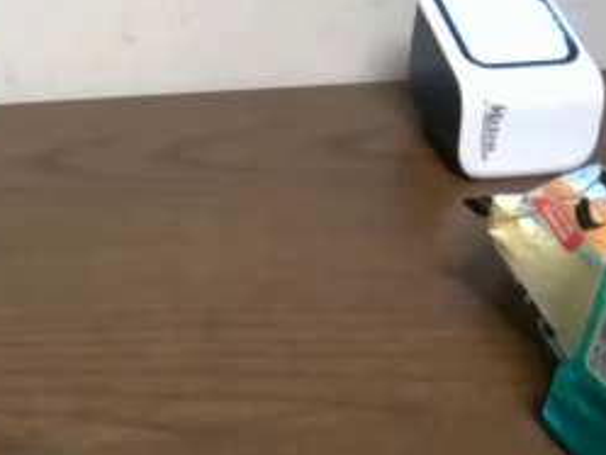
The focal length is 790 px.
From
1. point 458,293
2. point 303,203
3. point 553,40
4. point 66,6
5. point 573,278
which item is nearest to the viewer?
point 573,278

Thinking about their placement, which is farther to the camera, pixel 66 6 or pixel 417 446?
pixel 66 6

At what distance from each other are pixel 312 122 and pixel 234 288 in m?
0.20

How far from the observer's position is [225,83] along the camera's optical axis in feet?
2.00

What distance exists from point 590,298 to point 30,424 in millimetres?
236

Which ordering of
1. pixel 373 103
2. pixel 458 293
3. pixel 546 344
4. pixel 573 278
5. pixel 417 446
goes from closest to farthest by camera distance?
1. pixel 417 446
2. pixel 573 278
3. pixel 546 344
4. pixel 458 293
5. pixel 373 103

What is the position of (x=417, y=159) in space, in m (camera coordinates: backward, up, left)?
(-0.530, 0.043, -0.070)

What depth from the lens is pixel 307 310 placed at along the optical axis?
388 mm

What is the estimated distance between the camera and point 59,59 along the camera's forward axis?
571 mm

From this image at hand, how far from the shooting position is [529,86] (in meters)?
0.49

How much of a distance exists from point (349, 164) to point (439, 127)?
65 millimetres

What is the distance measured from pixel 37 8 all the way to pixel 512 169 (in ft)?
1.10

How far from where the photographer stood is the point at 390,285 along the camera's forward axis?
409mm

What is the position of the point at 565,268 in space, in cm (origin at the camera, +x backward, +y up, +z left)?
(-35.4, -1.8, -10.8)

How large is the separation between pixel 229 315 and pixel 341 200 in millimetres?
127

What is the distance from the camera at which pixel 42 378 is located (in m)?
0.33

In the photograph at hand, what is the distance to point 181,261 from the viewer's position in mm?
414

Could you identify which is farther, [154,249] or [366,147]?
[366,147]

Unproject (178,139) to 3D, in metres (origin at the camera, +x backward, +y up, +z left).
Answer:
(-0.535, 0.059, 0.085)

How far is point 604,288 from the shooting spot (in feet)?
0.97

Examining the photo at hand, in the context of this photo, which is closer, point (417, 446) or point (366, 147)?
point (417, 446)

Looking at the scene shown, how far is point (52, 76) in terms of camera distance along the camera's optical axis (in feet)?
1.89

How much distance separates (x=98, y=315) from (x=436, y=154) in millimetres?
262
